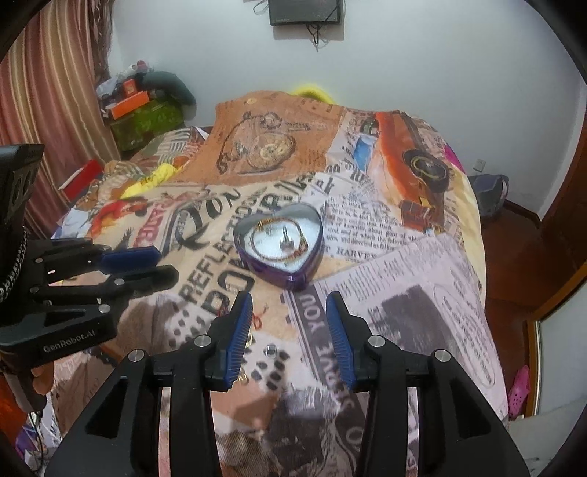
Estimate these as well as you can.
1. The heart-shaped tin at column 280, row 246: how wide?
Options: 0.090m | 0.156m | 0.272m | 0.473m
0.090m
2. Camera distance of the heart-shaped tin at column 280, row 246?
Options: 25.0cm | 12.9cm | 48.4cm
25.0cm
